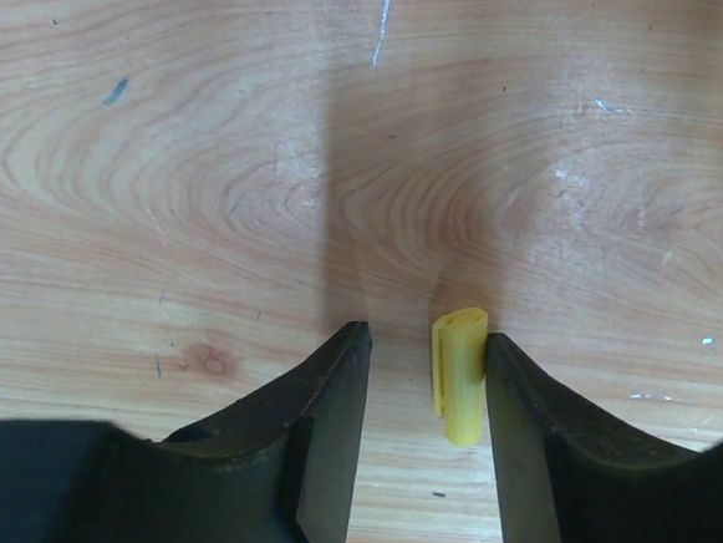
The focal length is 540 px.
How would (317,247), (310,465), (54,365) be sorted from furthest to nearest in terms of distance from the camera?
(54,365), (317,247), (310,465)

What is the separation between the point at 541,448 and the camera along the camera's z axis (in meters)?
0.069

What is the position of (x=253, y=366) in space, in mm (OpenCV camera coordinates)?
(-31, 28, 160)

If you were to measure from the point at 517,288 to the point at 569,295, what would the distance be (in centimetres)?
1.5

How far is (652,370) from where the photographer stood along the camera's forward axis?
5.79 inches

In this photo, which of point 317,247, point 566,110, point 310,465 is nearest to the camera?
point 310,465

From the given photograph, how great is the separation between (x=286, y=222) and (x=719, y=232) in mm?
112

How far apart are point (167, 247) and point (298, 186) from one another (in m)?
0.039

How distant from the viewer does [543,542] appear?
0.070m

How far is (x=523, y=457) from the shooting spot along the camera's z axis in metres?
0.084

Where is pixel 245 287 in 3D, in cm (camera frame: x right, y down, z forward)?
(-3.1, 0.4, 15.0)

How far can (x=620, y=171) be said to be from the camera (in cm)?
12.6

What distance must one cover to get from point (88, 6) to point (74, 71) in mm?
15

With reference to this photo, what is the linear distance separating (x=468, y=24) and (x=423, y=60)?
1.2 cm

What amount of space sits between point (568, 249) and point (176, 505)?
4.55 inches

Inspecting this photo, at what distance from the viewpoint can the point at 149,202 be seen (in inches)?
5.61

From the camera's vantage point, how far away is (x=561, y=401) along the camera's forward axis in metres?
0.090

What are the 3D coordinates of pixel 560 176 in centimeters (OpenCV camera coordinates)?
(4.9, -2.4, 12.8)

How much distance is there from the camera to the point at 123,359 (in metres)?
0.163

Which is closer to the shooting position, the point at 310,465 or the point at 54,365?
the point at 310,465

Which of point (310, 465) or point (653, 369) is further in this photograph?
point (653, 369)

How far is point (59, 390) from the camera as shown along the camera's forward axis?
0.558 ft

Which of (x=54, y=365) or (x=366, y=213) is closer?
(x=366, y=213)
